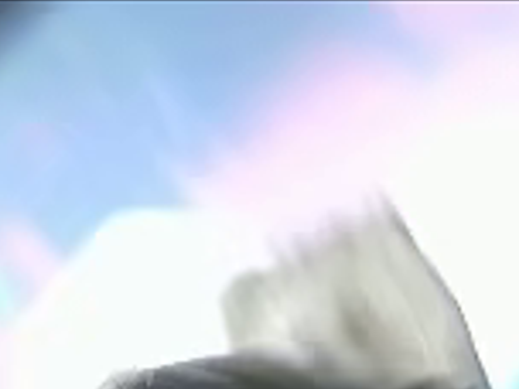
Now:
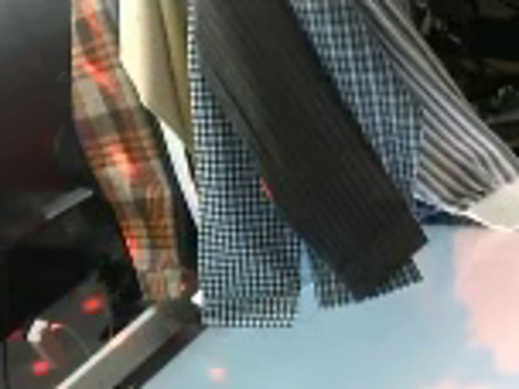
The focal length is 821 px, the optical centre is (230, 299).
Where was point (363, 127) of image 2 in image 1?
out of view
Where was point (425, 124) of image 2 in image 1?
out of view
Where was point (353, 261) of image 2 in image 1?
out of view
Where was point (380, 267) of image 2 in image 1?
out of view
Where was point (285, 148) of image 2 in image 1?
out of view
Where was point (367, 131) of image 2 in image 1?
out of view
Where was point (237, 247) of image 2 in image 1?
out of view
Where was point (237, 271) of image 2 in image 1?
out of view
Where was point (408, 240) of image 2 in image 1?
out of view
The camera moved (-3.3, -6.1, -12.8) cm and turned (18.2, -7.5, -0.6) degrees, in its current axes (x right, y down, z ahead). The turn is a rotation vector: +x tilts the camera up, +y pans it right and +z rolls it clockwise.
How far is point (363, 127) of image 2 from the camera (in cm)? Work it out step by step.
Match in image 1: out of view, so can't triangulate
Depth ~ 68.4 cm
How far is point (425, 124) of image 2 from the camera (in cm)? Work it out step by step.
Match in image 1: out of view, so can't triangulate
Depth ~ 68.3 cm
